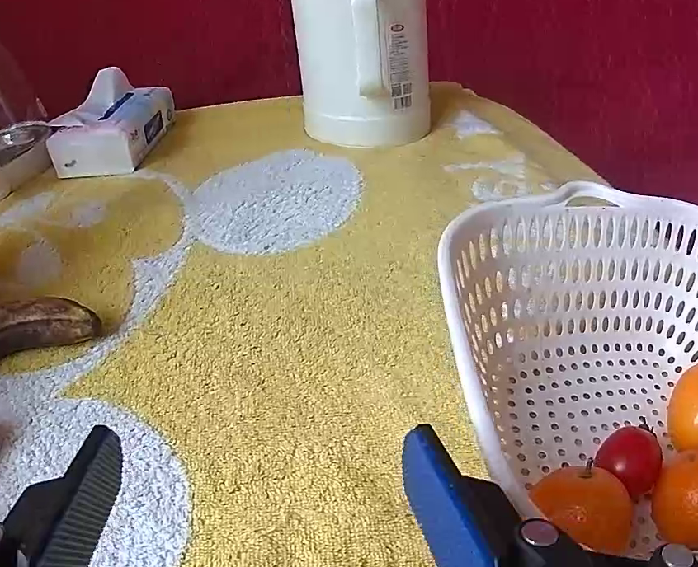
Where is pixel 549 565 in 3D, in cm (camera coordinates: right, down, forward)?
(3.6, 4.6, 7.1)

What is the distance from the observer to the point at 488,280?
0.216 m

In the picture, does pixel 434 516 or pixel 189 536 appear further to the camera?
pixel 189 536

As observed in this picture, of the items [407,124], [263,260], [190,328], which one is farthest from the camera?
[407,124]

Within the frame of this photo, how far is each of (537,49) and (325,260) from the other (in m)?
0.737

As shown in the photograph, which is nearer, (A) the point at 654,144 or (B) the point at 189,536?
(B) the point at 189,536

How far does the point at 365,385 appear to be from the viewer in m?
0.227

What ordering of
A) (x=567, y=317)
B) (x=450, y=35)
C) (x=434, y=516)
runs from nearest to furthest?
(x=434, y=516), (x=567, y=317), (x=450, y=35)

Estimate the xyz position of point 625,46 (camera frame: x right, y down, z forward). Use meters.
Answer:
(0.549, -0.447, 0.792)

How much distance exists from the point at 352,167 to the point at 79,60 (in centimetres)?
69.4

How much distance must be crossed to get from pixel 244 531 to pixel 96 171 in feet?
1.273

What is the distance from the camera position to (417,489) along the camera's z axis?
10.7 cm

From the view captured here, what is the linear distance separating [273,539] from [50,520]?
110 millimetres

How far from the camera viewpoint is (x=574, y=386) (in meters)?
0.217

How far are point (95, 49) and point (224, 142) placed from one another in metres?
0.529

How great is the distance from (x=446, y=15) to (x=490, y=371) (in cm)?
76.5

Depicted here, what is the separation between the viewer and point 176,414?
213mm

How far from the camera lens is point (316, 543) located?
165 mm

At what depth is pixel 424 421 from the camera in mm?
208

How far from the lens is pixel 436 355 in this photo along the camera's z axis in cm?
23.9

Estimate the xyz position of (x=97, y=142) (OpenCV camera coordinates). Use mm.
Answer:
(-227, -134, 414)

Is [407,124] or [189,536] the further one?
[407,124]

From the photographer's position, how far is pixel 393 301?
0.898 ft
